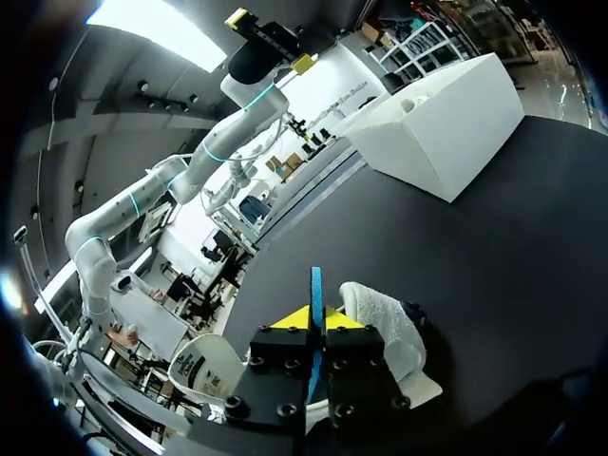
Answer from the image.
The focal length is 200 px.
Could you work out the distance between the spot at pixel (230, 256) and the spot at pixel (168, 235)?
Options: 8.85 m | 2.22 m | 1.11 m | 4.43 m
4.43 m
Which is further into the scene, the spot at pixel (168, 235) or the spot at pixel (180, 291)?
Options: the spot at pixel (168, 235) | the spot at pixel (180, 291)
the spot at pixel (168, 235)
From where this photo was taken, how far away is the spot at pixel (392, 104)?
Options: 0.32 m | 0.49 m | 0.21 m
0.49 m
What's the z-distance of the spot at pixel (232, 332) from the camera?
Options: 0.50 m | 0.91 m
0.50 m
Which one is farther, camera-wise: the spot at pixel (167, 182) or the spot at pixel (313, 175)?
Options: the spot at pixel (313, 175) | the spot at pixel (167, 182)
the spot at pixel (313, 175)
For this image, determine the depth of the spot at pixel (230, 256).
Options: 0.40 m | 1.91 m | 0.18 m | 0.87 m
1.91 m
